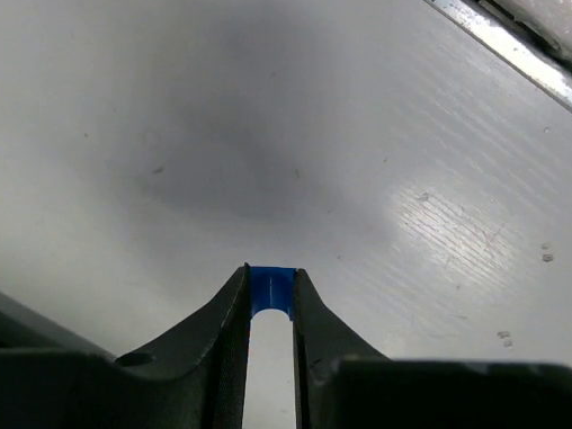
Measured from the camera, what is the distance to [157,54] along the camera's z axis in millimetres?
169

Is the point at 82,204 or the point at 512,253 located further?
the point at 82,204

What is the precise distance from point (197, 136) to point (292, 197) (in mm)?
45

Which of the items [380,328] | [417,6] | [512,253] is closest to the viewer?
[417,6]

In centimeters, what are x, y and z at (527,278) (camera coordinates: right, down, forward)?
(9.8, 2.6, 17.5)

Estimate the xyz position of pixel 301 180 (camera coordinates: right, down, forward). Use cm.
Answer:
(0.6, -1.3, 17.7)

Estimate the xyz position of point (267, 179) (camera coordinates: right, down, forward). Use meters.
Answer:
(-0.007, -0.014, 0.179)

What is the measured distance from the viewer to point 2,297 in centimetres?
22.5

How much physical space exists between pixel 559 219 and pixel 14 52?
0.224m

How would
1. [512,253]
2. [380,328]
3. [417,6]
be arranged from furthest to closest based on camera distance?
[380,328] → [512,253] → [417,6]

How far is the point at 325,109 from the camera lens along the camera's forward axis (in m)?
0.166

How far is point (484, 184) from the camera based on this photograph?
0.165 metres

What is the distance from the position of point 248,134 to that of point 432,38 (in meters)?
0.075

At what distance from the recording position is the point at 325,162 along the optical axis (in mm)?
173

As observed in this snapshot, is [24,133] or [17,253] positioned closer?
[24,133]

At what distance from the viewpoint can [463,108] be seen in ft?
0.517

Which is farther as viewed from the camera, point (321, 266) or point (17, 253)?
point (17, 253)

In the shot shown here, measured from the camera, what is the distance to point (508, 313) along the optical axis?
18.2 centimetres

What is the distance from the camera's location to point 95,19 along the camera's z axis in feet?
0.551

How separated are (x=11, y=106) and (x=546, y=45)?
0.207 m

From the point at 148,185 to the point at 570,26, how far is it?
0.164m

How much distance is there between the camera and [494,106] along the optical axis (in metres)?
0.155

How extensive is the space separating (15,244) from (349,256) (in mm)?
160
